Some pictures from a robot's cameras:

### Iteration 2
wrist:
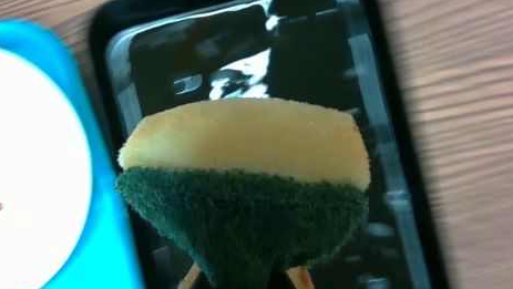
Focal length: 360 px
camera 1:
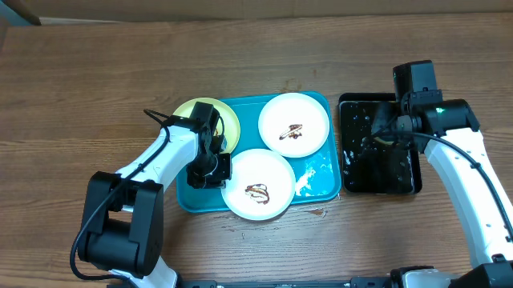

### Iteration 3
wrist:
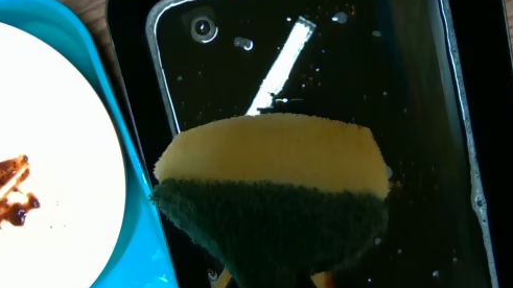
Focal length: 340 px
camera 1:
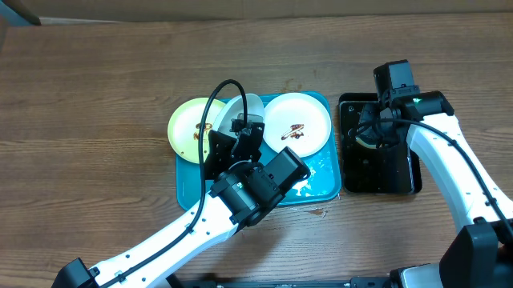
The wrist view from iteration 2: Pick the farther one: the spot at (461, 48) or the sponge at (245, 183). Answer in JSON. {"result": "spot at (461, 48)"}
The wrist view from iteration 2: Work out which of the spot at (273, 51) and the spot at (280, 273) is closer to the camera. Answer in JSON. {"result": "spot at (280, 273)"}
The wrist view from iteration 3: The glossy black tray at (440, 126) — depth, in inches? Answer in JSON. {"result_in": 7.7}
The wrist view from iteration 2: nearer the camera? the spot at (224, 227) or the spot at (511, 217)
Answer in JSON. {"result": "spot at (224, 227)"}
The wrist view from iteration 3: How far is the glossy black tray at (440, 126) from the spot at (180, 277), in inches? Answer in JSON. {"result_in": 6.8}
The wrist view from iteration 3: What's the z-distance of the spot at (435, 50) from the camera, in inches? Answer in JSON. {"result_in": 7.6}
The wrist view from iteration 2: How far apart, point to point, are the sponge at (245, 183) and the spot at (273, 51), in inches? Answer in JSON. {"result_in": 7.9}
